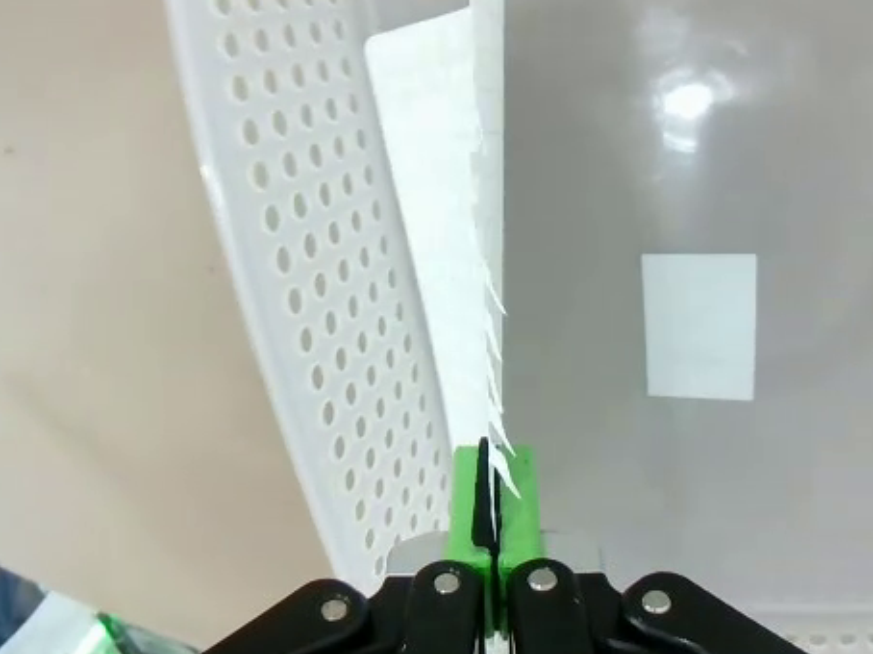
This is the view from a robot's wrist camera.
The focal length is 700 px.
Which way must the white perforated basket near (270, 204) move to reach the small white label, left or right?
right
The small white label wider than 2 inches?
no
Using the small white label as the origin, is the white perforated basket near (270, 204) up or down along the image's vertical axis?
up
